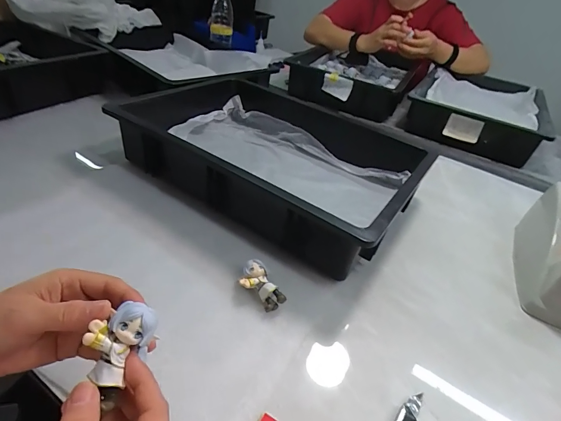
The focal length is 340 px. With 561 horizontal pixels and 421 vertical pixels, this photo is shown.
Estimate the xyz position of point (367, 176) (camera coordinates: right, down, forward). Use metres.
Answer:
(0.157, -0.061, 0.618)

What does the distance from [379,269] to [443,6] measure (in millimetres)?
999

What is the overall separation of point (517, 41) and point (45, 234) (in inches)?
65.84

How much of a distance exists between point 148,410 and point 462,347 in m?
0.328

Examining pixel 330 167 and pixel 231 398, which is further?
pixel 330 167

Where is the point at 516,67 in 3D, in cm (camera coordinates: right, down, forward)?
(97.6, -58.9, 142.0)

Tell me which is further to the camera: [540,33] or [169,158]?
[540,33]

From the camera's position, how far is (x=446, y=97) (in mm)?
911

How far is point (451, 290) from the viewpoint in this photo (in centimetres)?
44.5

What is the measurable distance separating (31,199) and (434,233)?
60.9 centimetres

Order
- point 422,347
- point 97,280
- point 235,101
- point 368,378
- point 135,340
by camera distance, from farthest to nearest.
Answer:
1. point 235,101
2. point 422,347
3. point 368,378
4. point 97,280
5. point 135,340

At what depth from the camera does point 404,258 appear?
1.588 feet

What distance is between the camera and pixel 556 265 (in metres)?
0.426

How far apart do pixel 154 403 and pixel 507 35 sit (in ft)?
5.425

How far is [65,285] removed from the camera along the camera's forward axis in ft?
0.813

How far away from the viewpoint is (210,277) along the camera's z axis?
402 millimetres

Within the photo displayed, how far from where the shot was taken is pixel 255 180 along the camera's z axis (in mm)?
411

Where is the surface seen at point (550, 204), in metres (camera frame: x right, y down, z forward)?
(0.401, -0.009, 0.511)

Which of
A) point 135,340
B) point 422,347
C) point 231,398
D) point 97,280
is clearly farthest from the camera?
point 422,347

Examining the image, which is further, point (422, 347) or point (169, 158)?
point (169, 158)

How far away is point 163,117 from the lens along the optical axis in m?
0.591

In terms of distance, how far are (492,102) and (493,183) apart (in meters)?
0.343

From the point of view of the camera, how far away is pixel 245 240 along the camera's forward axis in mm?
455
